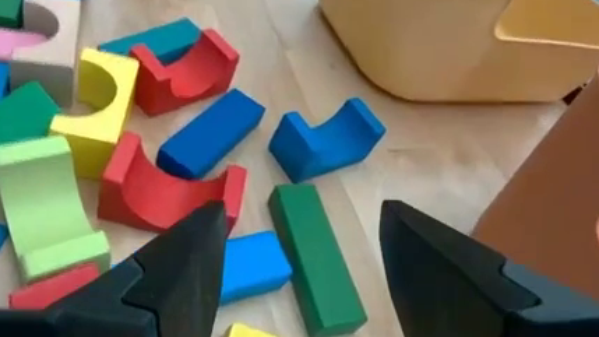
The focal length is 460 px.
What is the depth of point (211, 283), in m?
0.089
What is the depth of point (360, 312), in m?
0.199
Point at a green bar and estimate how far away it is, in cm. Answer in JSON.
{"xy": [314, 255], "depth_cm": 21.2}
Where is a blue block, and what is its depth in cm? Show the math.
Pixel: (256, 264)
Edges: (243, 237), (258, 293)
Apparent span = sqrt((258 - 243)^2 + (293 - 237)^2) = 58 px
True span ≈ 2.5 cm
Distance from the camera = focal length * true span / apparent span = 460 * 2.5 / 58 = 19.8 cm
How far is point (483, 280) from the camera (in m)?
0.066
